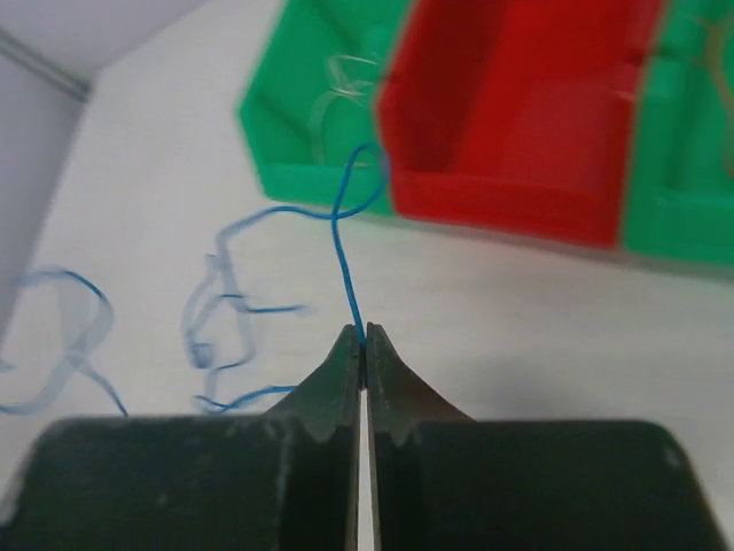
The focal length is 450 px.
**Question:** Is pixel (549, 72) less than 49 cm out from the lens?
**Answer:** Yep

**Question:** Is pixel (580, 234) less than 10 cm out from the lens?
**Answer:** Nope

**Question:** Is pixel (85, 192) set back farther from the camera than pixel (556, 404)?
**Answer:** Yep

**Question:** What is the distance between the camera and pixel (148, 286), in centimeters? Round it.
**Answer:** About 44 cm

**Question:** So how far is pixel (556, 404) from pixel (549, 72), in centimeters? Round it.
**Answer:** About 19 cm

**Question:** I'd like the distance from the camera to pixel (140, 48). [centimeters] Round it.
**Answer:** About 67 cm

**Question:** what is distance of pixel (676, 284) to the camera
[centimeters] Round it.
**Answer:** About 20 cm

